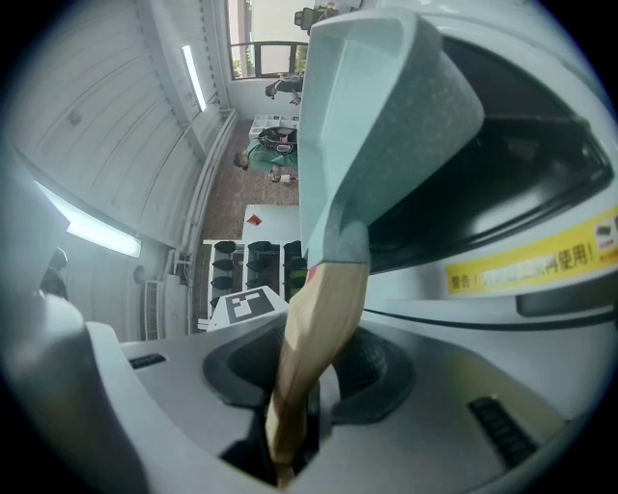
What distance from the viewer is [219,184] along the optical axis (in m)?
2.640

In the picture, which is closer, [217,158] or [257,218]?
[257,218]

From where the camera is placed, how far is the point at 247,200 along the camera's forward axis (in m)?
2.645

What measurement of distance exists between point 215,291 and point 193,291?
0.967 m

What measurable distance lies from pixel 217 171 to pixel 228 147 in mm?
814

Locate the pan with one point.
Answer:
(386, 106)

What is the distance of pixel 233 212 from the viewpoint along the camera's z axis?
2533mm

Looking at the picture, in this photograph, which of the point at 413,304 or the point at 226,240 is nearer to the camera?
the point at 413,304

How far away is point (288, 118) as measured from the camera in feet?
10.420

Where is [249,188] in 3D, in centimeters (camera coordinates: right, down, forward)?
(-119.2, -114.1, 271.7)

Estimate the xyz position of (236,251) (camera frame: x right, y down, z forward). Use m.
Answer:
(-1.140, 0.097, 2.150)

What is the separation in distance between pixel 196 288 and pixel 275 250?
1.608m

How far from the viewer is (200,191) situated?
2203 millimetres

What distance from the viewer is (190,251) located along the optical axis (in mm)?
1968

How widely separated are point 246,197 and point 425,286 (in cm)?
301.8

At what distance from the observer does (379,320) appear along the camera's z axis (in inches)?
9.56

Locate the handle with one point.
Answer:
[311, 347]

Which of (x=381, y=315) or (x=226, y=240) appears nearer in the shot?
(x=381, y=315)

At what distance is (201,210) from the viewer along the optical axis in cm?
223.9
